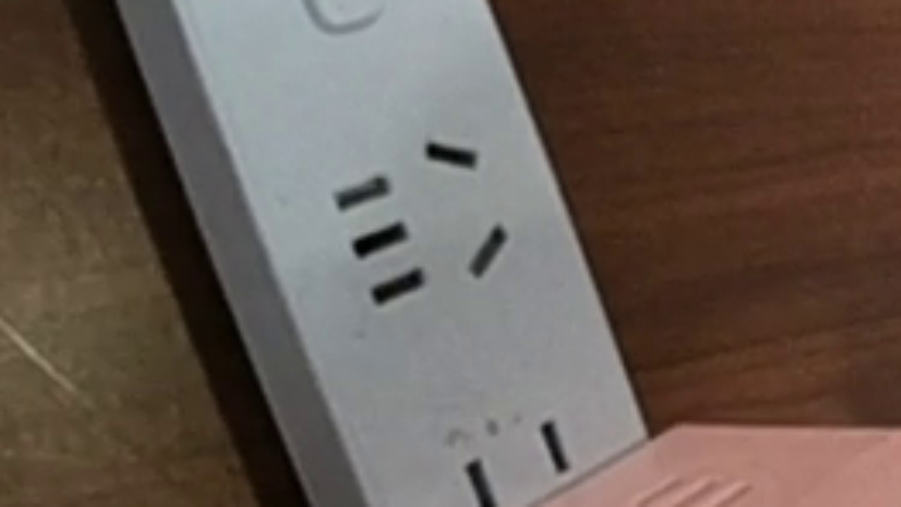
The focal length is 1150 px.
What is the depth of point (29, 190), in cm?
15.3
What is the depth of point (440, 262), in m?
0.15
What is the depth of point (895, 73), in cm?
24.8
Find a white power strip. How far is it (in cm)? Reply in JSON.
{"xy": [385, 224], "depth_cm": 14.7}
